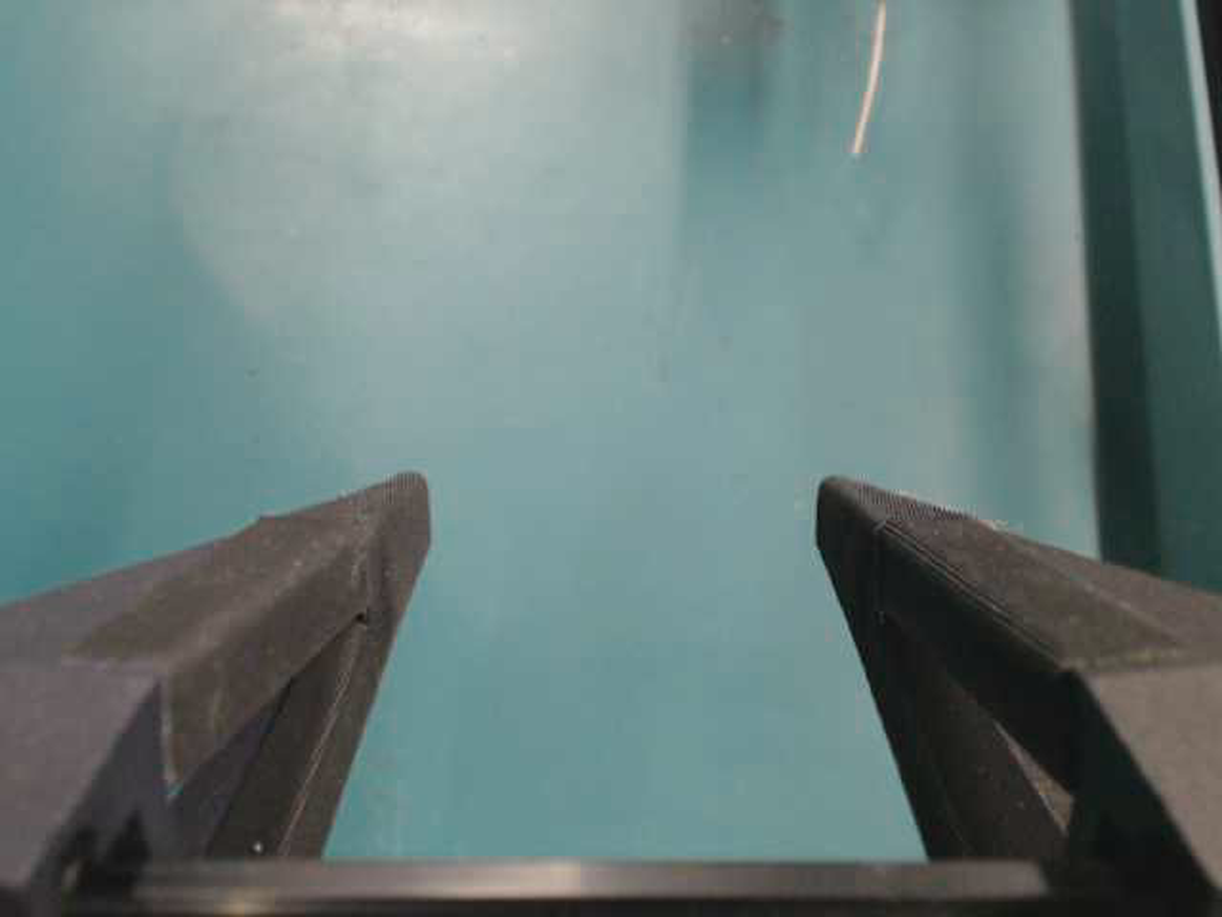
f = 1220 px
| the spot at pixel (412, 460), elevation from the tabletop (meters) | 0.000 |
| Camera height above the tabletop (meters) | 0.246 |
